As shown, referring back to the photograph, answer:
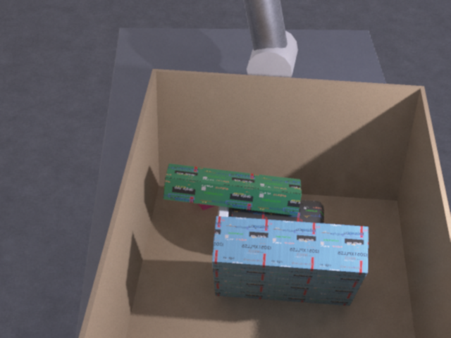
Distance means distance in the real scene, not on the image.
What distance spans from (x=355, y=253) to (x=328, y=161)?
0.310 metres

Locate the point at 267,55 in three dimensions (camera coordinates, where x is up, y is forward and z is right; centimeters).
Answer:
(18.7, 137.0, 6.9)

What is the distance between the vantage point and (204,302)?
1160 mm

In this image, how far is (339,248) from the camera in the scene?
40.11 inches

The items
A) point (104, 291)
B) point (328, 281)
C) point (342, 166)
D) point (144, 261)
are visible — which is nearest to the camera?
point (104, 291)

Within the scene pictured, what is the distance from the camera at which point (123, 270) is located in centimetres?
105.0

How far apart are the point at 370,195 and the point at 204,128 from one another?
29.3 centimetres

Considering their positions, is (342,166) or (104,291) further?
(342,166)

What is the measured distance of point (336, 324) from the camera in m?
1.136

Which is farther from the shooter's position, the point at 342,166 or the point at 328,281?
the point at 342,166

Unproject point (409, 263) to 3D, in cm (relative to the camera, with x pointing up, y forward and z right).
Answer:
(-13.7, 120.3, 26.7)

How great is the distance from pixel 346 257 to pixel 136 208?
0.295 m

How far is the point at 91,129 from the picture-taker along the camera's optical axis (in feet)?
9.213

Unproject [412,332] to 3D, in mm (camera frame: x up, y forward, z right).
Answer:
(-222, 1129, 255)

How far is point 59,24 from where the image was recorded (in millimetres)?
3366

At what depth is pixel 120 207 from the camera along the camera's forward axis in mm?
995

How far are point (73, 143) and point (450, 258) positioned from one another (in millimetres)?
1958

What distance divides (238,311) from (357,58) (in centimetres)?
73.6

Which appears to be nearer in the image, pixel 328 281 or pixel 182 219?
pixel 328 281

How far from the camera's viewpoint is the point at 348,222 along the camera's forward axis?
1300mm

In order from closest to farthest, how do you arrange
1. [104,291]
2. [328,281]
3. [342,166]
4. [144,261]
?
[104,291], [328,281], [144,261], [342,166]

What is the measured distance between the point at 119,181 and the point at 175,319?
31.6cm

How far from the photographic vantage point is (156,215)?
1.299 metres
